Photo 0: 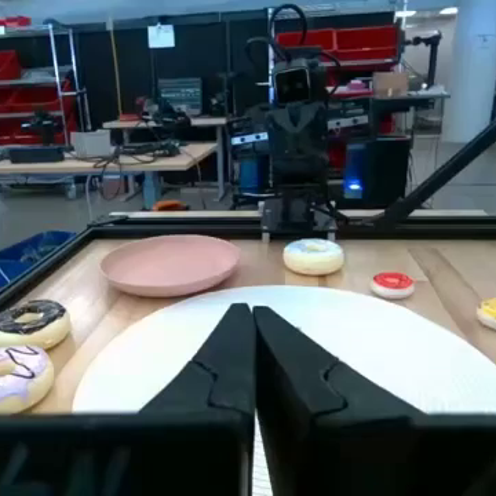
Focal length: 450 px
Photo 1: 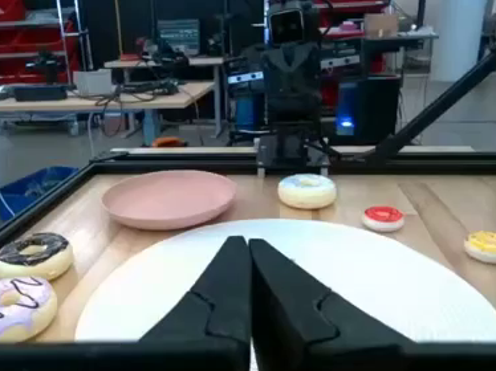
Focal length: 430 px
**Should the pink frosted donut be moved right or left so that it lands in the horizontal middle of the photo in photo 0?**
Right.

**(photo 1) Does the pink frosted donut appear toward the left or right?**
Left.

